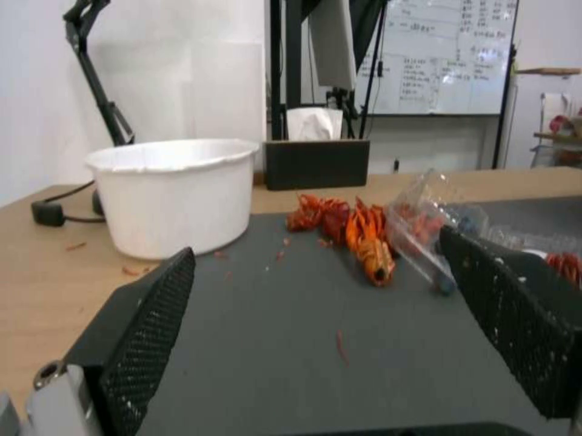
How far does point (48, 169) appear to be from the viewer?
0.656m

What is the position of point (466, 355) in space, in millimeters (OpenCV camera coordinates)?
(144, 83, 239)

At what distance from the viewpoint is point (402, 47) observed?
7.933 ft

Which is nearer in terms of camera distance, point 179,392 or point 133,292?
point 133,292

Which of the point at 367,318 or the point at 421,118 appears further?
the point at 421,118

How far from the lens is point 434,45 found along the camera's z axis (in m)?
2.447

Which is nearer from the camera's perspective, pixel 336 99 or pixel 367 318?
pixel 367 318

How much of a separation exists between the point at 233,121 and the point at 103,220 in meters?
0.316

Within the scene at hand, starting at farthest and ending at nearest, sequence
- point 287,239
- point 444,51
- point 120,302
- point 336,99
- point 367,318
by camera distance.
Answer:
point 444,51 → point 336,99 → point 287,239 → point 367,318 → point 120,302

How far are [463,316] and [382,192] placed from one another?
0.370 metres

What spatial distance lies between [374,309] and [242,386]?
141mm

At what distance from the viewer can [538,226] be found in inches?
17.66

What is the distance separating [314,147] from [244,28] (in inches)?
9.79

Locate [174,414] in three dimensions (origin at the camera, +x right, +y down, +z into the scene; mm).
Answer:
(-77, 97, 195)

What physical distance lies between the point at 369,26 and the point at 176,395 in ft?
4.454

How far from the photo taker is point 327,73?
1.472 m

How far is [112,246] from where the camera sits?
1.327 ft

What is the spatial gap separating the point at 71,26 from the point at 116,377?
678mm

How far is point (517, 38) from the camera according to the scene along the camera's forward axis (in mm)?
2572

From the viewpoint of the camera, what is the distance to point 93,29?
0.618 metres

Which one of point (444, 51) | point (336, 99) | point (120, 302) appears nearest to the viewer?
point (120, 302)

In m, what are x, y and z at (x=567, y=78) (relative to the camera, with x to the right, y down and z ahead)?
(2.445, -0.947, 2.584)

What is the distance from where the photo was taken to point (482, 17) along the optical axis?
8.037 feet
